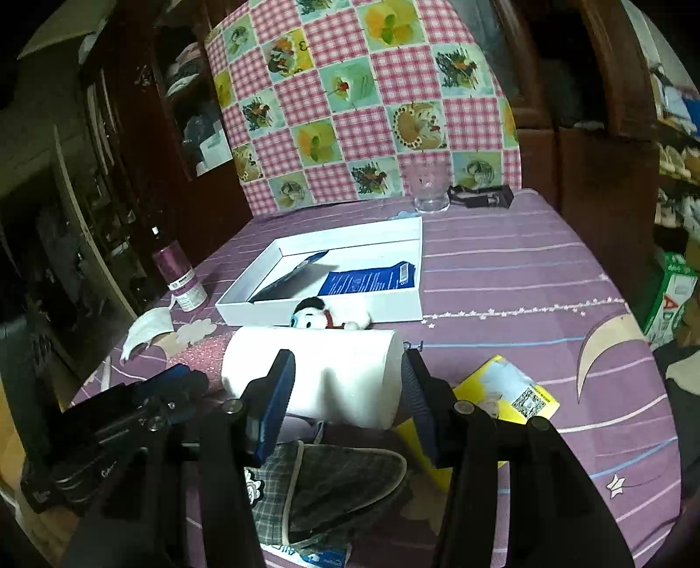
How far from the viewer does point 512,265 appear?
0.296 m

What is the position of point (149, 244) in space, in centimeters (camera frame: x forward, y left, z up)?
(117.3, 108.3, 24.3)

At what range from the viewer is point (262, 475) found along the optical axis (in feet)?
0.421

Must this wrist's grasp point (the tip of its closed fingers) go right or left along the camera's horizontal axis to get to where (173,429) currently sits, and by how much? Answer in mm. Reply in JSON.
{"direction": "left", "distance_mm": 58}

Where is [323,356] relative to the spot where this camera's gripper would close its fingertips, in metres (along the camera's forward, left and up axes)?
(0.051, 0.017, -0.010)

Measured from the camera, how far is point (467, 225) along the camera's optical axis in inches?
16.52

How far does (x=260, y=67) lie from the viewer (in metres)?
0.470

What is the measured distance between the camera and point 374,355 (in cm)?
16.9

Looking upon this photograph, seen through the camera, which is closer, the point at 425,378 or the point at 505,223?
the point at 425,378

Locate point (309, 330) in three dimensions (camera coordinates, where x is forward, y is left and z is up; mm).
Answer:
(211, 30, -34)

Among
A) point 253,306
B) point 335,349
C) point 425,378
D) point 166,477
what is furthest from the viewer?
point 253,306

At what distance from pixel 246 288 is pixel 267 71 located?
0.532m

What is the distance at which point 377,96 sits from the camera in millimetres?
463

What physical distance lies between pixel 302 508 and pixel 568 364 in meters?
0.227

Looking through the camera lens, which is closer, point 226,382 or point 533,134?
point 226,382

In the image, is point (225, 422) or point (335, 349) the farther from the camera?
point (335, 349)

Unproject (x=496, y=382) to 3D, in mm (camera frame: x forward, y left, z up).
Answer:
(163, -107, -68)

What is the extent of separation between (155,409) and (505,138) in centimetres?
69.8

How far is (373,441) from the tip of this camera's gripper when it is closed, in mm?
92

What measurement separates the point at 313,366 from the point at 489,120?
0.579 meters

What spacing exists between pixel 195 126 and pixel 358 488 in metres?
1.103

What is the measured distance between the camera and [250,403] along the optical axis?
0.081 m

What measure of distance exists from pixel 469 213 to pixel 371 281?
0.864ft

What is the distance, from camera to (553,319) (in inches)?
8.19

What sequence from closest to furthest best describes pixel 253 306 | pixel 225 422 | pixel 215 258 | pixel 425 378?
pixel 225 422
pixel 425 378
pixel 253 306
pixel 215 258

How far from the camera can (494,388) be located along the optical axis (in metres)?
0.159

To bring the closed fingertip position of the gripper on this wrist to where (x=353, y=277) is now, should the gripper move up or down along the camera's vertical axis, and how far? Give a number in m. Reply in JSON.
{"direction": "up", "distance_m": 0.051}
